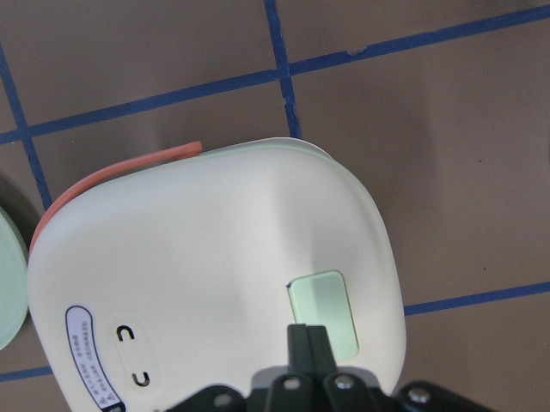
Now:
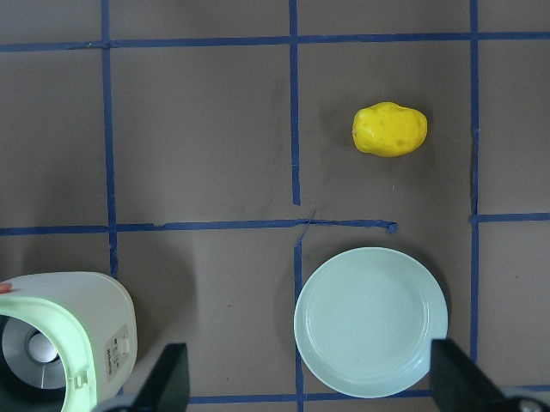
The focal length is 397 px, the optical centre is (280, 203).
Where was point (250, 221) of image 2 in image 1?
[503, 17]
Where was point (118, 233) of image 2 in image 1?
[293, 78]
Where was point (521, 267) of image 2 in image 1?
out of view
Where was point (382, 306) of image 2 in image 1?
out of view
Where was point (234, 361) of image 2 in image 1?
[492, 243]
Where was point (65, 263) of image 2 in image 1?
[222, 141]
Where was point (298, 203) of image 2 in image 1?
out of view
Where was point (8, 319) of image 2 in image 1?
hidden
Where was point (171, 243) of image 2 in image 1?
[378, 78]
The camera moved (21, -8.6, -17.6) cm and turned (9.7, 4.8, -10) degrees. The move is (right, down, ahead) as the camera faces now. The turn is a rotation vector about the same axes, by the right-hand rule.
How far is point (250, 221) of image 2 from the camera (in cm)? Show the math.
Same point in image 1: (503, 17)
Lens distortion: small
Without the rotation = (503, 17) rotated by (-9.7, -4.8, 10) degrees = (471, 133)
Disparity in x = 471 - 250 = 221 px
Pixels from centre = 471 - 280 = 191 px
Depth = (focal length × move right - pixels from centre × move ahead) / disparity = (397 × 21 - 191 × (-17.6)) / 221 = (8337 - (-3361.6)) / 221 = 11698.6 / 221 = 52.9 cm
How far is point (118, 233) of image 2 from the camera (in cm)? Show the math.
Same point in image 1: (293, 78)
Lens distortion: small
Without the rotation = (293, 78) rotated by (-9.7, -4.8, 10) degrees = (275, 150)
Disparity in x = 275 - 118 = 157 px
Pixels from centre = 275 - 280 = -5 px
Depth = (focal length × move right - pixels from centre × move ahead) / disparity = (397 × 21 - (-5) × (-17.6)) / 157 = (8337 - 88) / 157 = 8249 / 157 = 52.5 cm
